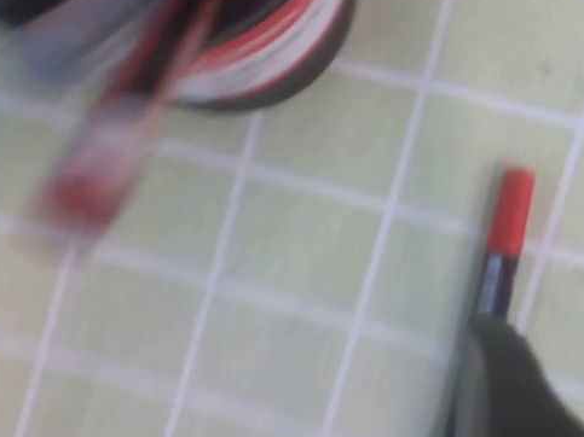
Give the depth of the pen at x=502, y=244 relative to the camera.
a: 21.9 cm
b: 30.7 cm
c: 43.1 cm
d: 60.5 cm
Answer: a
how far the surface at x=503, y=175 from the pen at x=502, y=244
Answer: 2.2 cm.
So how far away from us is the surface at x=524, y=73 in this picture?
a: 10.3 cm
b: 48.0 cm
c: 22.2 cm
Answer: c
How far does the surface at x=434, y=260 lie from the point of view of this shot?
a: 5.4 cm
b: 22.9 cm
c: 11.2 cm
Answer: b
